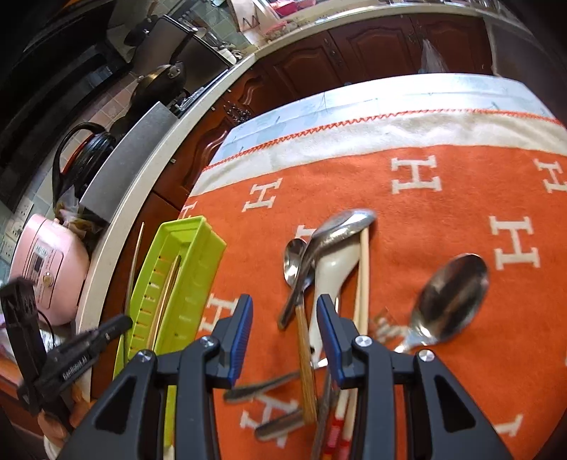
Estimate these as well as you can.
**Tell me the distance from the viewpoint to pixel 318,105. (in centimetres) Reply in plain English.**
It's roughly 31.4 cm from the lens.

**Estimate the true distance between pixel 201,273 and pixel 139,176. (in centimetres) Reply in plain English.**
Best guess: 31.8 cm.

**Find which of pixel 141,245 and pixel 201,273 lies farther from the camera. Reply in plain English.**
pixel 141,245

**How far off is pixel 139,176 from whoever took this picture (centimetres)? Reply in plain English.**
It's roughly 36.9 cm from the lens.

